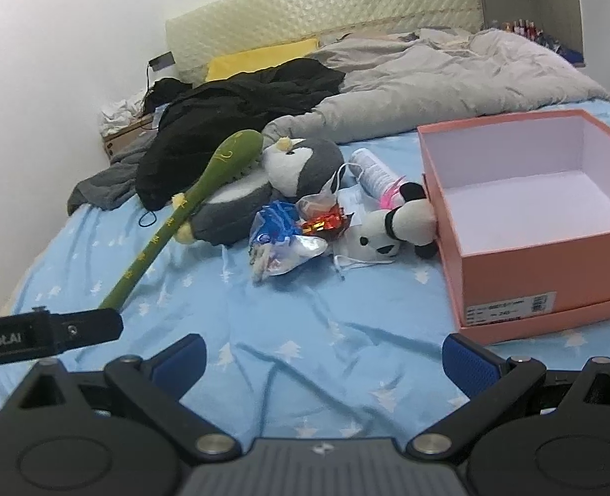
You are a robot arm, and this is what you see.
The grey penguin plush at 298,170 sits 606 mm from the camera.
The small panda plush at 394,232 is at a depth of 456 mm.
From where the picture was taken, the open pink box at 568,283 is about 276 mm away.
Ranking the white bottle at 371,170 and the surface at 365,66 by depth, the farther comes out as the surface at 365,66.
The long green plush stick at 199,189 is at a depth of 595 mm.
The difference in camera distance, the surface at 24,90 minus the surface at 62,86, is -233 mm.
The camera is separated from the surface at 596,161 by 451 mm.
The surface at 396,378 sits 343 mm from the camera.
